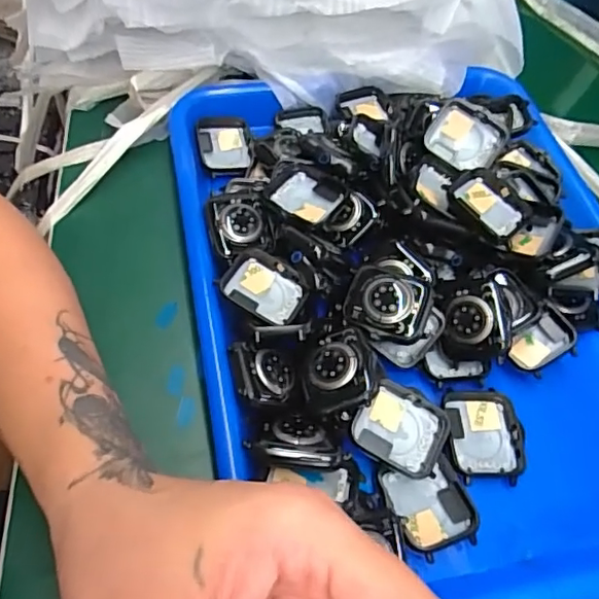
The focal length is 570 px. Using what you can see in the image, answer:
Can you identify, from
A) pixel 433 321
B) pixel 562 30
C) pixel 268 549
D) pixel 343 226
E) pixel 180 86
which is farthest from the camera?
pixel 562 30

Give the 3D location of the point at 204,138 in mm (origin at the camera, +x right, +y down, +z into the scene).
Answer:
(-65, -109, 381)

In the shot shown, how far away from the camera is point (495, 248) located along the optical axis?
12.56 inches

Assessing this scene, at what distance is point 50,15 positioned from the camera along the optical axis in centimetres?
34.6

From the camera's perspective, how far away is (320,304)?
324 millimetres

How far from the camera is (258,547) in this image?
154 millimetres

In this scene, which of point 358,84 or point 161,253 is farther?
point 358,84

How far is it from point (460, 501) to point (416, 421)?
4.1 cm

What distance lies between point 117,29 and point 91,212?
0.123 metres

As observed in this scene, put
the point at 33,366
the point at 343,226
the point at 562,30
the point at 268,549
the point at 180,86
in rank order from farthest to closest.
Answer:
1. the point at 562,30
2. the point at 180,86
3. the point at 343,226
4. the point at 33,366
5. the point at 268,549

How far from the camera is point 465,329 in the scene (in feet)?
1.012

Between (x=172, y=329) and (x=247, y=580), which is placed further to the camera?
(x=172, y=329)

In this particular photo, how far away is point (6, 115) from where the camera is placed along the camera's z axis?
1066 mm

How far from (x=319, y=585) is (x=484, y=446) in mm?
172

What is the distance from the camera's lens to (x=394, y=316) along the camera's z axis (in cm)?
29.6

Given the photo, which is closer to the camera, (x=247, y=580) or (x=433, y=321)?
(x=247, y=580)

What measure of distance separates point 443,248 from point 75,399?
8.21 inches

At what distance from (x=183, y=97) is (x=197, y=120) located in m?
0.017

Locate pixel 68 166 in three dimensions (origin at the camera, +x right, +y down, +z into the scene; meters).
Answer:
(-0.155, -0.089, 0.369)

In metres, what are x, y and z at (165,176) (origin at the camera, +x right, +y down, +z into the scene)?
(-0.092, -0.084, 0.382)

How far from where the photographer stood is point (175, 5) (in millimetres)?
340

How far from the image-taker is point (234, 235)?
1.037ft

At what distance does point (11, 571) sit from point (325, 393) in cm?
16.4
